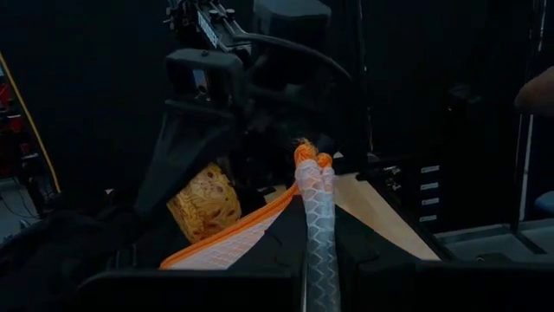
the surface at <419, 172> vs the surface at <470, 105> closest:
The surface at <470, 105>
the surface at <279, 46> camera range:
9.1 inches
depth to the surface at <106, 29>:
48.6 inches
deeper of the surface at <215, 227> and the surface at <147, 60>:
The surface at <147, 60>
the surface at <75, 146> depth estimate:
54.8 inches
3D dist the surface at <106, 29> to the surface at <419, 172>:
54.5 inches
